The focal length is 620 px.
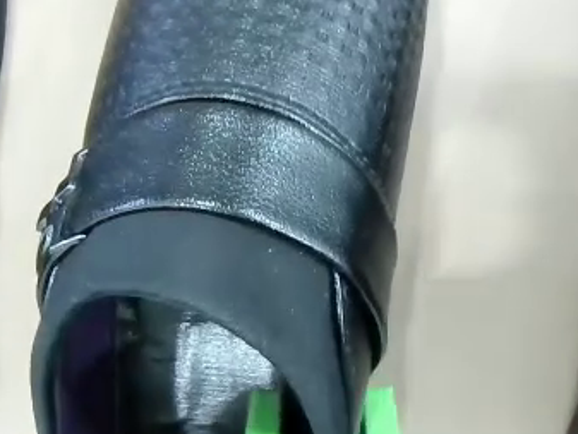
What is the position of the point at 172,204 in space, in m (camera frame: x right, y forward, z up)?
(-0.019, 0.098, 0.002)

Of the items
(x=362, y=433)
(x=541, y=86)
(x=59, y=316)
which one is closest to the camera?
(x=59, y=316)

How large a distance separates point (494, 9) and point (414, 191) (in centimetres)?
6.1

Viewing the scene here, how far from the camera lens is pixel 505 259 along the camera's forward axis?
184mm

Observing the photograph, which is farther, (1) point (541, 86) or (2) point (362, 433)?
(1) point (541, 86)

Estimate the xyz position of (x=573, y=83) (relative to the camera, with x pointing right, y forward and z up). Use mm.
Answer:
(86, 175, 42)

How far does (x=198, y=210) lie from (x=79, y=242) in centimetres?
2.2

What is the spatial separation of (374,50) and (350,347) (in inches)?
2.53

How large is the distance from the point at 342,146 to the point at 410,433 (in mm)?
117

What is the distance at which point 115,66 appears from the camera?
0.135 meters

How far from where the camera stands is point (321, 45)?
0.123m

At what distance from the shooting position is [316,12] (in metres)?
0.125

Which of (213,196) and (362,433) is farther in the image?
(362,433)

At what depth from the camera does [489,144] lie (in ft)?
0.592

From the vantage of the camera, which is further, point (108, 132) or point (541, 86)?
point (541, 86)

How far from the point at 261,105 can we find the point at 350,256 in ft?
0.108

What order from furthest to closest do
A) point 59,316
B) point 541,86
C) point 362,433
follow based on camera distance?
point 541,86 > point 362,433 > point 59,316

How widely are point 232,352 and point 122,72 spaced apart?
3.12 inches

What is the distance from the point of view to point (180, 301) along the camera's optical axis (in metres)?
0.089

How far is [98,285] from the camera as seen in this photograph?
0.093 m

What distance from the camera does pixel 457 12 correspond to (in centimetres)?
17.7

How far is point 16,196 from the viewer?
7.94 inches

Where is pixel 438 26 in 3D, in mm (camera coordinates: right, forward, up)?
(44, 178, 58)
